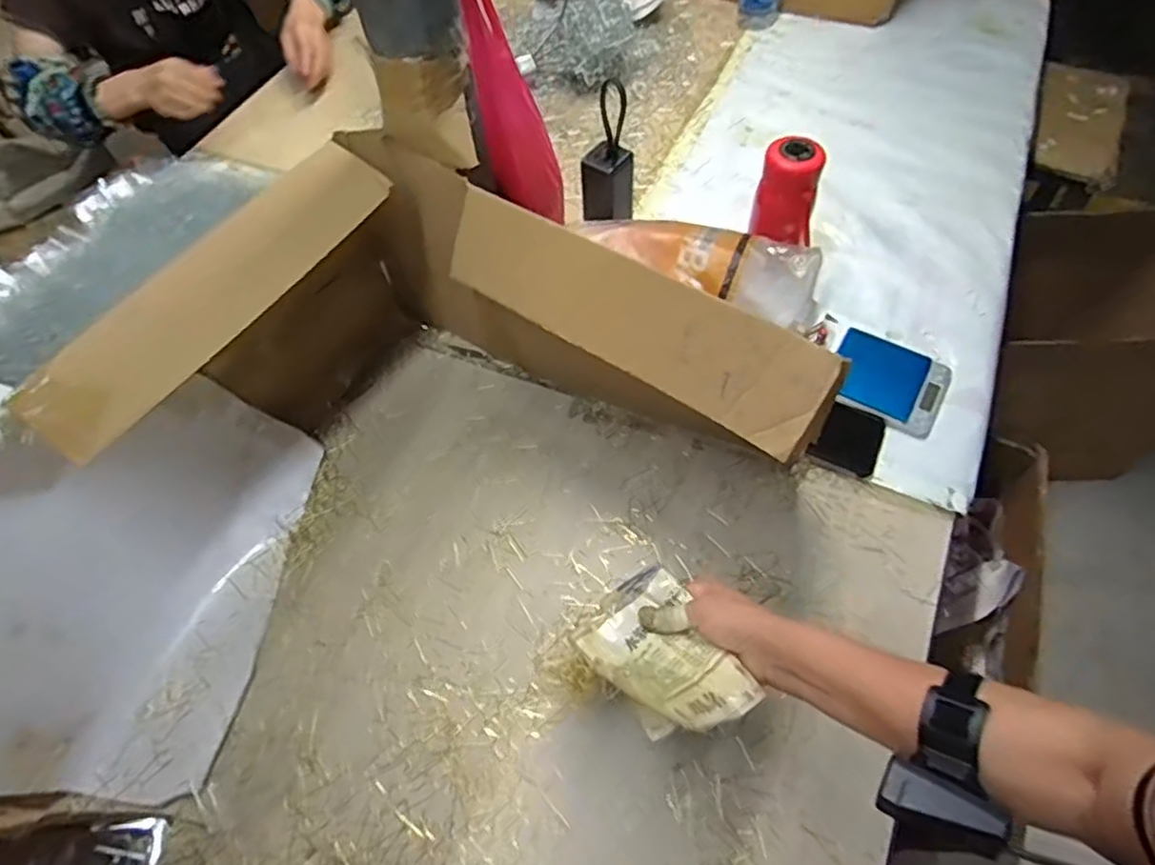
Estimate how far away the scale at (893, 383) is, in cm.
75.4
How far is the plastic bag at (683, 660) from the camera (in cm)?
51.7
